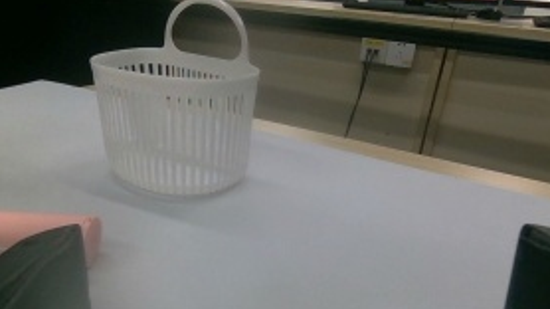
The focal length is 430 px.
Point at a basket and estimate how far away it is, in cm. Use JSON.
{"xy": [177, 96], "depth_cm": 29.8}
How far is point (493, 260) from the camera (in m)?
0.28
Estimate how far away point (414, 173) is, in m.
0.41
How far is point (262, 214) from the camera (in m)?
0.33
